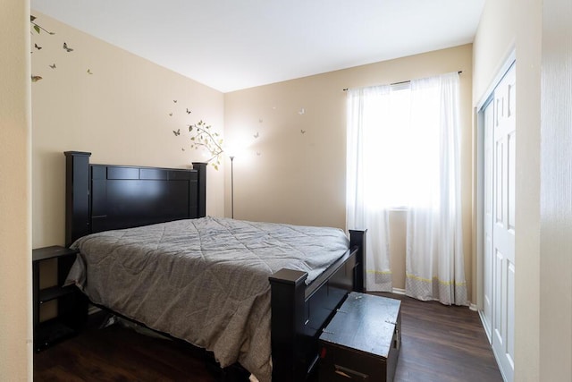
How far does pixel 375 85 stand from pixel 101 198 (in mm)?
3309

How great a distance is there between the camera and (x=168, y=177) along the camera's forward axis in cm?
342

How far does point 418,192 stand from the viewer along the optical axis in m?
3.04

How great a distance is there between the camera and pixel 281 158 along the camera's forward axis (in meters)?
3.96

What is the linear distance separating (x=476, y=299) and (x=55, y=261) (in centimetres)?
402

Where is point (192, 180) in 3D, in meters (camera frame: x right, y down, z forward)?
(-1.30, -0.15, 3.76)

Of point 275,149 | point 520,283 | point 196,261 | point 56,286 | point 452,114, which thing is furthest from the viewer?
point 275,149

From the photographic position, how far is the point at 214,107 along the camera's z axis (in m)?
4.28

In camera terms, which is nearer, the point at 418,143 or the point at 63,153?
the point at 63,153

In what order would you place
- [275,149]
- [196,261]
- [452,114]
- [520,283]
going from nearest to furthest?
[520,283], [196,261], [452,114], [275,149]

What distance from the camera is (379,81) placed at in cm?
330

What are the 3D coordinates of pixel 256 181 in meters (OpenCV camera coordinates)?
(-0.46, -0.15, 4.19)

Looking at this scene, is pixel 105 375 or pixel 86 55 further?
pixel 86 55

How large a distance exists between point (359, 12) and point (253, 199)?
2.76 metres

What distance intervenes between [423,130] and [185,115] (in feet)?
10.0

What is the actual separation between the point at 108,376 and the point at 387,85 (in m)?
3.72

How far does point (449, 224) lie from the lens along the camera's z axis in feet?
9.46

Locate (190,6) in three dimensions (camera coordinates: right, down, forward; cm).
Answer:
(-82, -158, 232)

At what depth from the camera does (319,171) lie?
3682 millimetres

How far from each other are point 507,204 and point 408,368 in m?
1.30

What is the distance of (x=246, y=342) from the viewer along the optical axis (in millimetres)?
1481

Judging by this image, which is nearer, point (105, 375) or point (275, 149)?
point (105, 375)

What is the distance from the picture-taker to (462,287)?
2826 mm
